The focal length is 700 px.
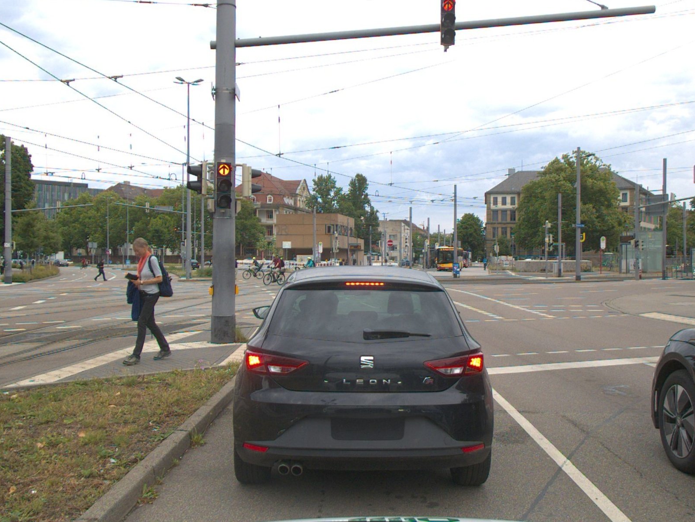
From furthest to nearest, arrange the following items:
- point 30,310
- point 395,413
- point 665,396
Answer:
point 30,310 → point 665,396 → point 395,413

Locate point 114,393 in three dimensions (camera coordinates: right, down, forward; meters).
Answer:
(-2.49, 1.36, 7.60)

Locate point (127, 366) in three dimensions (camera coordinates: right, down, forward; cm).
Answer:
(-317, 144, 1020)

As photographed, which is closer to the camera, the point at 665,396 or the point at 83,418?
the point at 665,396

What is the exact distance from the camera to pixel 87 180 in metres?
36.0

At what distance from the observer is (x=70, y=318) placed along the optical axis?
65.4 feet

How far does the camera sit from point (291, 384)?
419 cm

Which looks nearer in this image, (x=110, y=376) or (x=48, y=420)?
(x=48, y=420)

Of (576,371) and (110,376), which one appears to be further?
(576,371)

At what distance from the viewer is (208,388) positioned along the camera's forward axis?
7.63 metres

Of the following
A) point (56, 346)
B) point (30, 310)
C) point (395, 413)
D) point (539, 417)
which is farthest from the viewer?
point (30, 310)

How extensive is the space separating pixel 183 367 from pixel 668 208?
4937 cm

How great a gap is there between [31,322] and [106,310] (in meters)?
4.59

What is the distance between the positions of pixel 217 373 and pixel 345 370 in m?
4.89

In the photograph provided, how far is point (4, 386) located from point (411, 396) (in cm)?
653

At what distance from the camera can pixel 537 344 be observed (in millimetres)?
13530

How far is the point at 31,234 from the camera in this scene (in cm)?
6282

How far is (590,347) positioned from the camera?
1311 centimetres

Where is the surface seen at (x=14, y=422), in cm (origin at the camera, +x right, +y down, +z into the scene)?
(-295, 137, 632)

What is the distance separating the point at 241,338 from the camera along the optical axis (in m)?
13.1

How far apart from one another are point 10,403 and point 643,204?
52.9m

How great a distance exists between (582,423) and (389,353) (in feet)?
11.3

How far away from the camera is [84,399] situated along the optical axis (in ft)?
23.7
